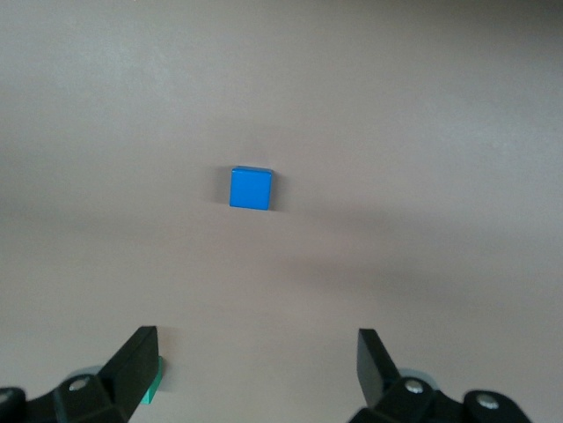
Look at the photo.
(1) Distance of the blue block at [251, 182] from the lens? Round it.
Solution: about 0.43 m
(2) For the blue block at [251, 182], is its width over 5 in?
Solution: no
